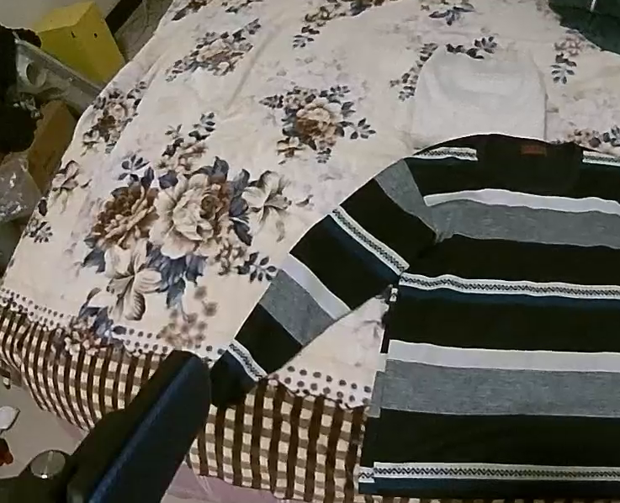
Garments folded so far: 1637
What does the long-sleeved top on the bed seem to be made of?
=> Knitted fabric
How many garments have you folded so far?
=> I have folded 1637 garments so far.
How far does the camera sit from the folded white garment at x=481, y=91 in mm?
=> The estimated depth of the folded white garment at x=481, y=91 from the camera is 861 mm.
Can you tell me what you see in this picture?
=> A striped long-sleeved top is laid out on a bed with a patterned cover, next to a folded white item, with part of my gripper in the lower left and some clutter on the far left.
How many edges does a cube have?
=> A cube has 12 edges.
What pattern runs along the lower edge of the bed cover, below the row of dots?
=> It has a brown and cream checked pattern.
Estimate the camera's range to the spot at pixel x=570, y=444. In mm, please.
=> From the lens, the spot at pixel x=570, y=444 is about 572 mm away.
